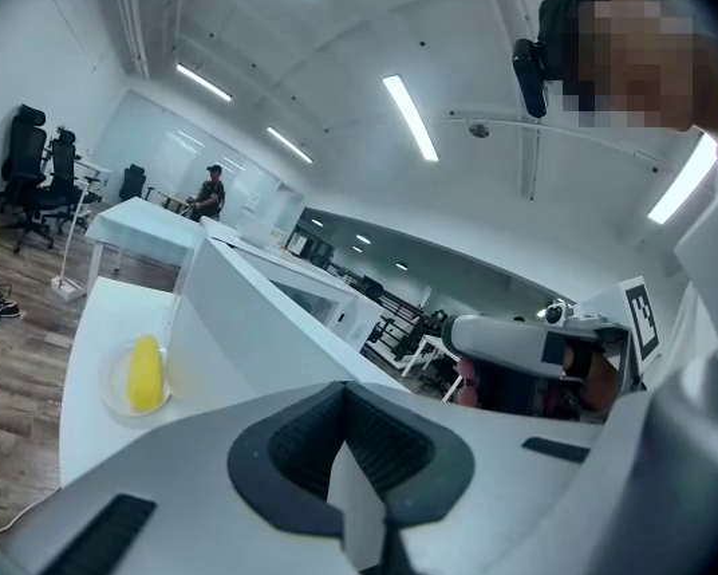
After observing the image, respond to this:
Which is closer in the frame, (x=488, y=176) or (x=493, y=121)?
(x=493, y=121)

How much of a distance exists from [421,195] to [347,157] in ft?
7.52

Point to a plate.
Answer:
(118, 408)

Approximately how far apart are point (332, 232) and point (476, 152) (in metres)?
3.97

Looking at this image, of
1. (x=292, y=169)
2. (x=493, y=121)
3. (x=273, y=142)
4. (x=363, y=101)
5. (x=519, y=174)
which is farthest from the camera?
(x=292, y=169)

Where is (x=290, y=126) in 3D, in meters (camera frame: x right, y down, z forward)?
(-1.645, -4.009, 4.040)

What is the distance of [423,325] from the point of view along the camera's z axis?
333.8cm

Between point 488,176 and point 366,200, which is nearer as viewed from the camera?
point 488,176

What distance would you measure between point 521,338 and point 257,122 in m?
6.10

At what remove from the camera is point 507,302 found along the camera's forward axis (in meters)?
4.05

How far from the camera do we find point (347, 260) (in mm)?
5595

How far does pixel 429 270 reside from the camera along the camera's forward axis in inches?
186.58

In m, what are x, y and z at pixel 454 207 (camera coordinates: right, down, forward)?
(1.664, -1.374, 3.209)

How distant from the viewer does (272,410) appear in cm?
7.6

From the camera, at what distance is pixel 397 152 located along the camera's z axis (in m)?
3.60

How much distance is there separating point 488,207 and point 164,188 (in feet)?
20.75

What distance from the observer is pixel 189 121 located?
2.73 m

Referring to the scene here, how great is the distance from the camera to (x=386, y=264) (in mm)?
5177
